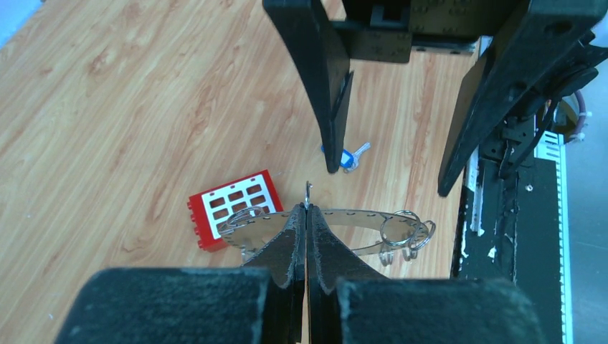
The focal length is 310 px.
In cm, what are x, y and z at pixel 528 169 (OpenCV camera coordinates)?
(29.5, -0.7, 41.4)

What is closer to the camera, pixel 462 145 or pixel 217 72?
pixel 462 145

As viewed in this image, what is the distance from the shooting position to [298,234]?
0.347ft

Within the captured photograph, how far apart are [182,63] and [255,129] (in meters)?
0.165

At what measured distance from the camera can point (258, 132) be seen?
42.7 centimetres

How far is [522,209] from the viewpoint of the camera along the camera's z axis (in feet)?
1.288

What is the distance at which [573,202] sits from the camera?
0.401m

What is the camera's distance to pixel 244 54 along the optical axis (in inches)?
18.89

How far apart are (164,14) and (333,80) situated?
477mm

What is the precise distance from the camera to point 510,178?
0.408m

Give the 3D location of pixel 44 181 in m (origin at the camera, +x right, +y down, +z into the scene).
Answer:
(-0.335, 0.009, 0.388)

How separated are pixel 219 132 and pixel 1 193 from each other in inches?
10.82

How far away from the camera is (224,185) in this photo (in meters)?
0.360

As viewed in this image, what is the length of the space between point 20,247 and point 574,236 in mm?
668

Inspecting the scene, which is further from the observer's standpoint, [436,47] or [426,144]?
[426,144]

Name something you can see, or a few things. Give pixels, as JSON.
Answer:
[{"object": "keyring", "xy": [347, 159]}]

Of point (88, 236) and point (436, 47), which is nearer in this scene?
point (436, 47)

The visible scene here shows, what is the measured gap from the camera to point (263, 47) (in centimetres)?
48.6
